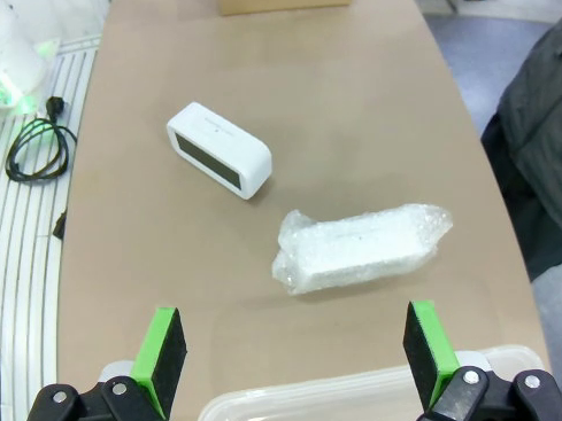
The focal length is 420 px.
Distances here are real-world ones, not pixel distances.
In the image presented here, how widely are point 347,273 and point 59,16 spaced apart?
199.0 centimetres

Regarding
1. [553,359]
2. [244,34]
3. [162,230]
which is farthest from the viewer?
[553,359]

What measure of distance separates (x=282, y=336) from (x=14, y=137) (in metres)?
0.71

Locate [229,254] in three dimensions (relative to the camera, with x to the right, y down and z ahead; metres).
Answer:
(-0.062, 0.053, 0.501)

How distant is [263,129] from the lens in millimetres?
582

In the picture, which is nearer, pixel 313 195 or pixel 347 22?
pixel 313 195

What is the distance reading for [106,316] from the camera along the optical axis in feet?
1.53

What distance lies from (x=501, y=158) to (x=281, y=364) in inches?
23.69

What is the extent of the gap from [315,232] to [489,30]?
218.3cm

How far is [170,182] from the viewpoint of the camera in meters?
0.55

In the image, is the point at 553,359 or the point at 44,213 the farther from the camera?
the point at 553,359

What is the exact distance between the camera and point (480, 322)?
45.2 cm

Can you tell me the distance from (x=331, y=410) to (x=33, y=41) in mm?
2176

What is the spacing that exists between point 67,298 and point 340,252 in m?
0.34

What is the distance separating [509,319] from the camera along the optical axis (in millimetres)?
452

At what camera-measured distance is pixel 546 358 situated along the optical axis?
42.5 cm

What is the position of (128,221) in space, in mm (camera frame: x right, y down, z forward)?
(-199, 16, 522)

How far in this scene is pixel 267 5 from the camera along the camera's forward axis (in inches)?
26.95

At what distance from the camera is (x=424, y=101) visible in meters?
0.60

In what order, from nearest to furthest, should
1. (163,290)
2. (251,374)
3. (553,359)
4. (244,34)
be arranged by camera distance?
1. (251,374)
2. (163,290)
3. (244,34)
4. (553,359)

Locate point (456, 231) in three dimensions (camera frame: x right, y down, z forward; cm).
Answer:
(22.5, 2.8, 50.6)

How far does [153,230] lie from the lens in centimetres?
51.6

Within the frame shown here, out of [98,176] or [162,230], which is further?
[98,176]
